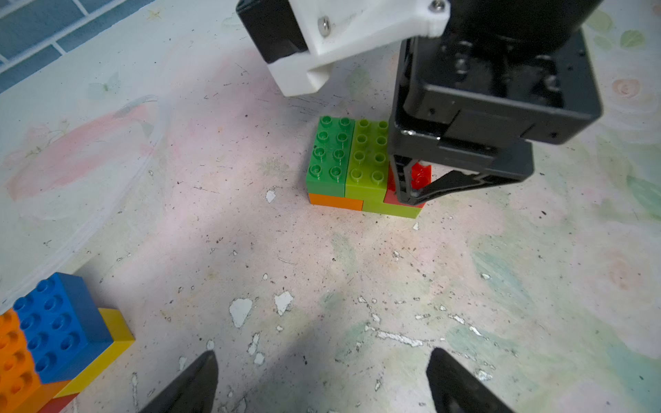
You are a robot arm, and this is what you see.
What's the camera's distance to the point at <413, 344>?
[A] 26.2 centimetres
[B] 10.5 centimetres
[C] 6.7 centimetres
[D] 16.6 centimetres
D
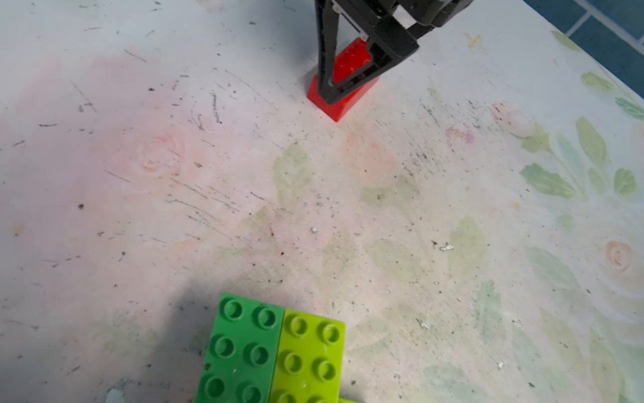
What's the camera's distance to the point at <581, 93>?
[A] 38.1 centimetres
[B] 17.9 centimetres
A
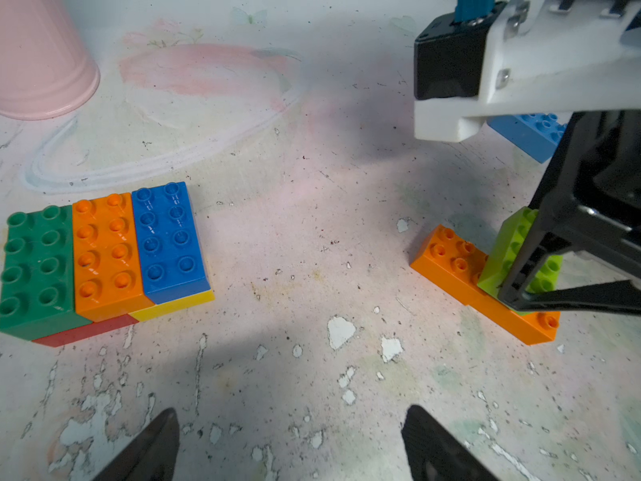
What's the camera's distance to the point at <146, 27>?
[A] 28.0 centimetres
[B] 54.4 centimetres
A
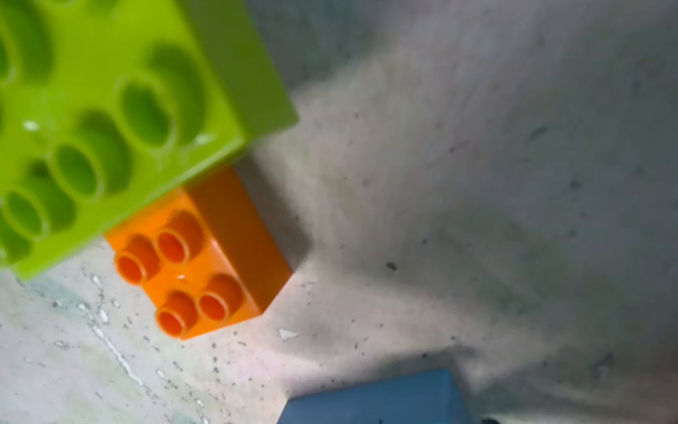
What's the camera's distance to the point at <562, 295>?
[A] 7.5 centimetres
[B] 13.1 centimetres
A
